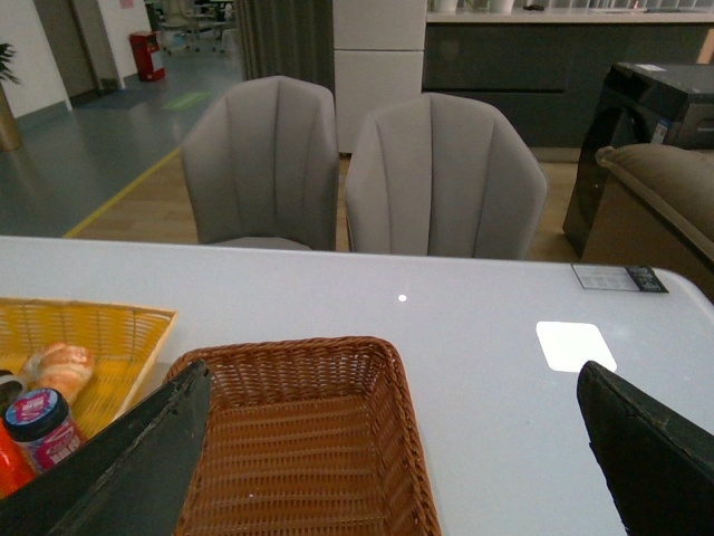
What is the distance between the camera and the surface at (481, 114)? The depth of the surface at (481, 114) is 0.979 meters.
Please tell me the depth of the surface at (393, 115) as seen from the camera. Looking through the camera, the surface at (393, 115) is about 0.980 meters away.
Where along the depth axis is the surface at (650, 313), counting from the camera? The range from the camera to the surface at (650, 313) is 0.699 meters.
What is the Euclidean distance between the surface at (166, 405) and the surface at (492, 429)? Measured in 3D, the distance from the surface at (166, 405) to the surface at (492, 429) is 0.478 meters.
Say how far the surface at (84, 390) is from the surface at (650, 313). The surface at (650, 313) lies at a distance from the surface at (84, 390) of about 0.817 meters.
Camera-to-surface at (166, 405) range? The distance between the camera and the surface at (166, 405) comes out to 0.081 meters.
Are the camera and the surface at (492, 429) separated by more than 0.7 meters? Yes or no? no
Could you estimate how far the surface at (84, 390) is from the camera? In camera coordinates, the surface at (84, 390) has a depth of 0.531 meters.
